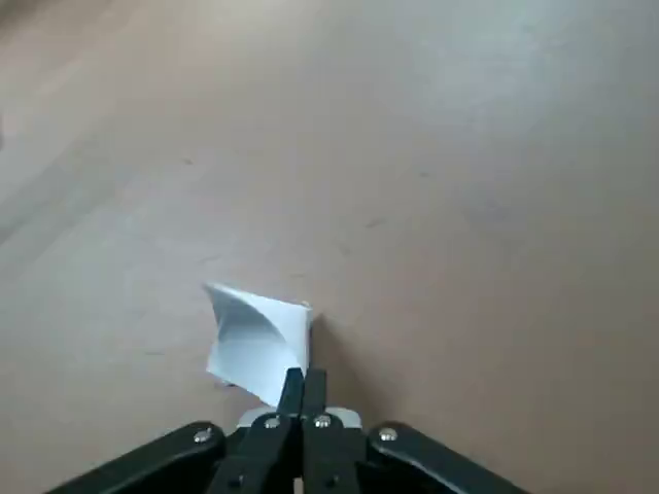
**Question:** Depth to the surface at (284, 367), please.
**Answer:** about 16.7 centimetres

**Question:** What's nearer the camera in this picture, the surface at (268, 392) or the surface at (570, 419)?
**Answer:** the surface at (570, 419)

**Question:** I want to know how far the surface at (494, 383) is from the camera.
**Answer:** about 14.9 centimetres

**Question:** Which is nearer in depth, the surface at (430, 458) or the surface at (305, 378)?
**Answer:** the surface at (430, 458)

